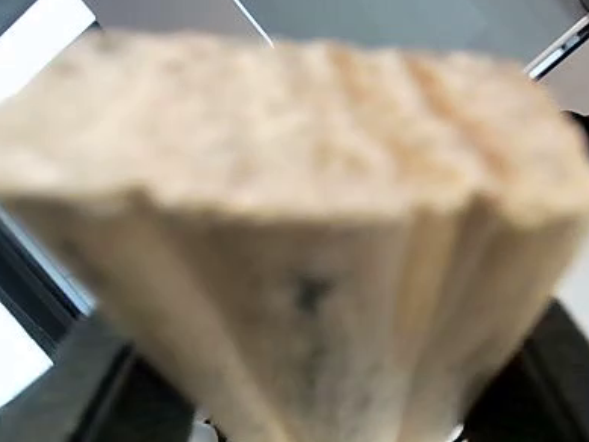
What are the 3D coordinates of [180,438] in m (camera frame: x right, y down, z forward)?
(-0.018, 0.035, 0.072)

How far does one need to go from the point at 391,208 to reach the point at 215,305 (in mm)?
23

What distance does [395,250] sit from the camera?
44 mm

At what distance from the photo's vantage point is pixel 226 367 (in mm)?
60

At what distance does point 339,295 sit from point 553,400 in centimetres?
3.0

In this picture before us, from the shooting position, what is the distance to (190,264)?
47 millimetres

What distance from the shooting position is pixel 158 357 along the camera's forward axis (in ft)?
0.20

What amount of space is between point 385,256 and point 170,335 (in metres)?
0.03

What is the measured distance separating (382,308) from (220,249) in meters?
0.02

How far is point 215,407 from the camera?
7.0 centimetres

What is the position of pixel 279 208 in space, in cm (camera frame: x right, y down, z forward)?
(-0.1, -0.1, 4.1)

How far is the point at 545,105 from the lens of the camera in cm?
5.3

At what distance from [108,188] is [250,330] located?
2.3 cm

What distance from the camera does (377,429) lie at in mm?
70

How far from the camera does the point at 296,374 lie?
5.9cm

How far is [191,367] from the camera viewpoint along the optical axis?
0.06 m

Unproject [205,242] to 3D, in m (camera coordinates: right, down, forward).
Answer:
(-0.009, 0.002, 0.044)
